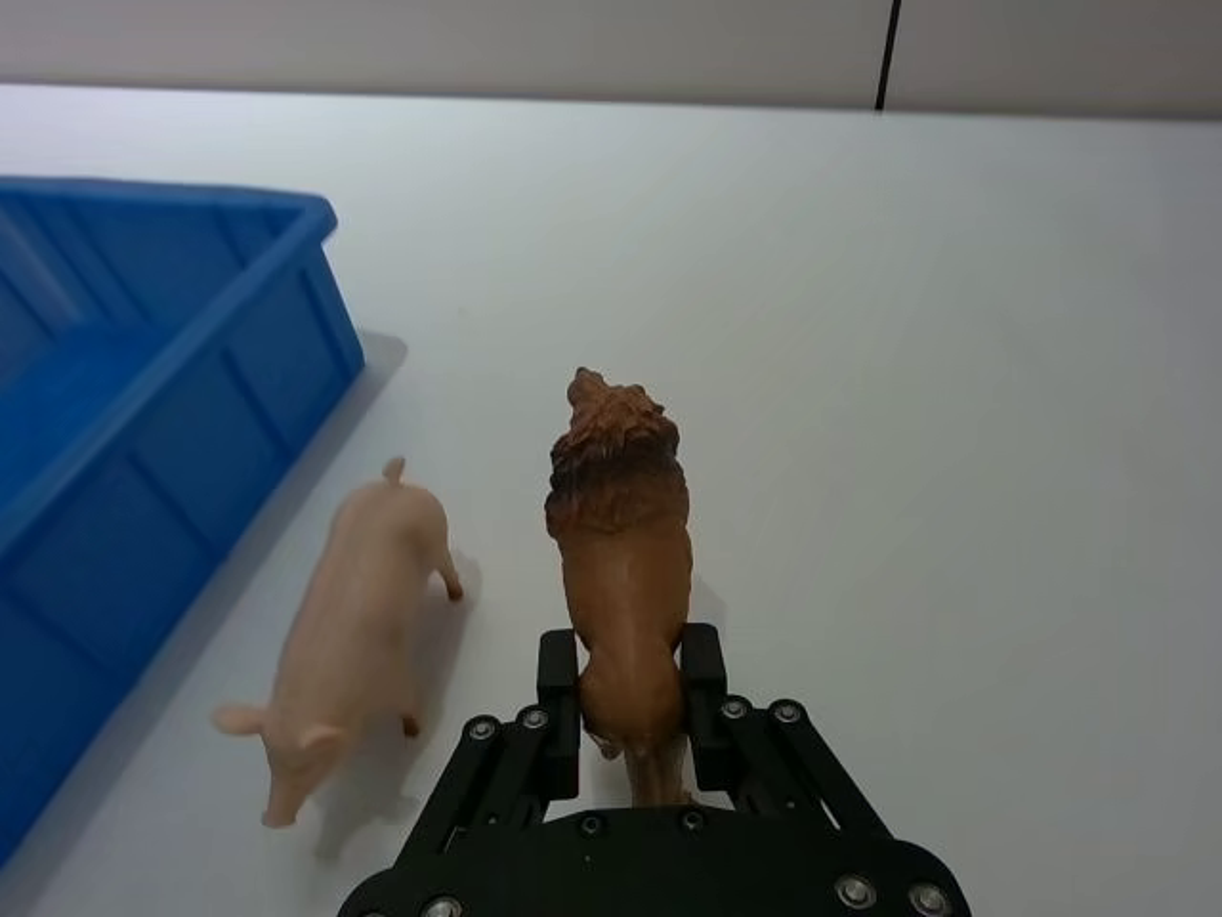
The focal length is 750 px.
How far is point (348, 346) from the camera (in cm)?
31.0
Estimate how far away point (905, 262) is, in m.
0.343
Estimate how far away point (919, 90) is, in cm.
43.4
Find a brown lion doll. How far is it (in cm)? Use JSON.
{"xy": [623, 526], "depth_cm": 16.7}
